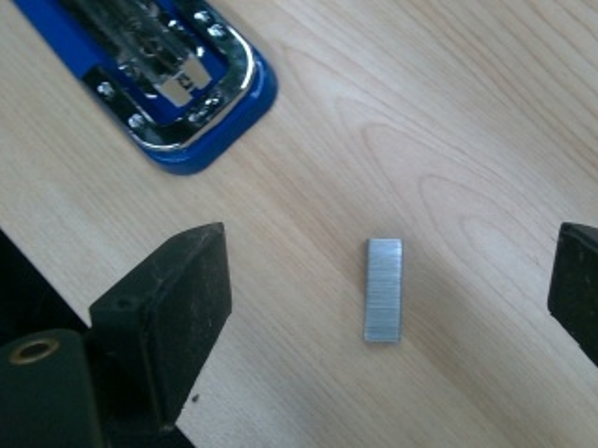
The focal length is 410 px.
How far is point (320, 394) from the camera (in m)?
0.145
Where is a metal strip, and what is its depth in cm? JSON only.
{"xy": [384, 249], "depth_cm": 14.4}
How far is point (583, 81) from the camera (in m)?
0.159
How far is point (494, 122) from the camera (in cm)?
15.7
